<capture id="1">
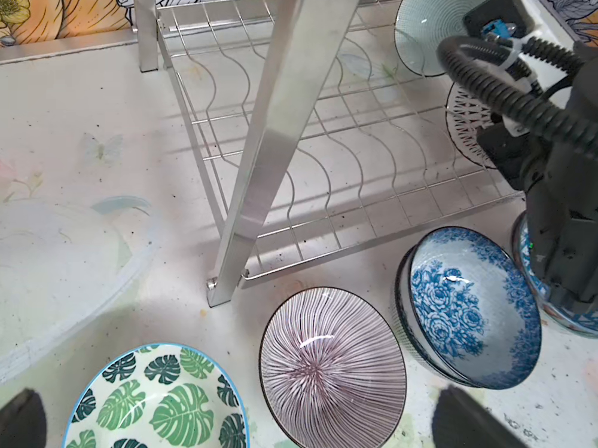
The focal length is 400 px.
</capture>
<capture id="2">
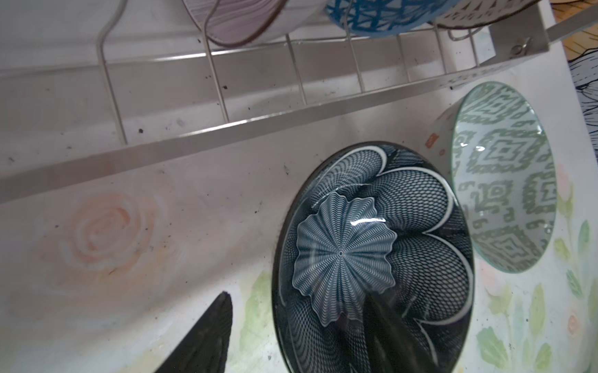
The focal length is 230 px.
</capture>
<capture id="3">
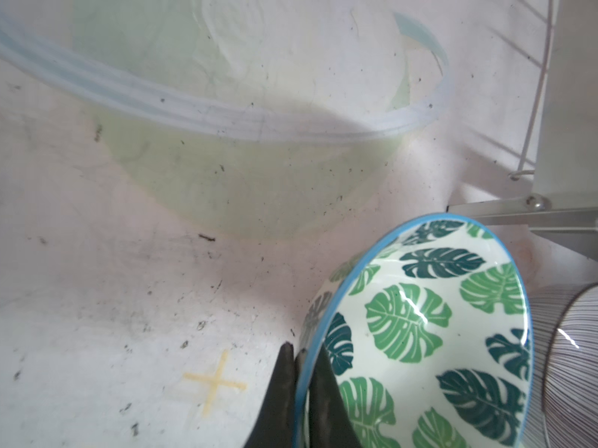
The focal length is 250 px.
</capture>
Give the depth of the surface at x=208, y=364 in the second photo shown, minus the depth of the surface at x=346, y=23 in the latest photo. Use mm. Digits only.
-98
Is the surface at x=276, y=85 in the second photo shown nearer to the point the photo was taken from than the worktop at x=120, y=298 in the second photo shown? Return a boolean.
false
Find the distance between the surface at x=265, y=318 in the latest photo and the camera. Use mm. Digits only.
145
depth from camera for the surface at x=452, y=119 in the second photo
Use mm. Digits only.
138
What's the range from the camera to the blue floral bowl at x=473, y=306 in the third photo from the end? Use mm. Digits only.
396
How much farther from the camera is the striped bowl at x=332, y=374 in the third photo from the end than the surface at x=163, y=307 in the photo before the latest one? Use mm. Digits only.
237
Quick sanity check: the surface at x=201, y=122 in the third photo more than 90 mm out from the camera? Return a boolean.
true
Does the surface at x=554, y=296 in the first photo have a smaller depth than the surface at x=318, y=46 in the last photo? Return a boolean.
false
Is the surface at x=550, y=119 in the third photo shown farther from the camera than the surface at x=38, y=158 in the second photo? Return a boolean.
true
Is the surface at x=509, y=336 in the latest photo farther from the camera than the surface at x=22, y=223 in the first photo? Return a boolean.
false
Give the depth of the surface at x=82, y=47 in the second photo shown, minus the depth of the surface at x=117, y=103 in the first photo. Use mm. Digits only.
-297
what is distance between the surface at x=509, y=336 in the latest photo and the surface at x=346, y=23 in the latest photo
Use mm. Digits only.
193
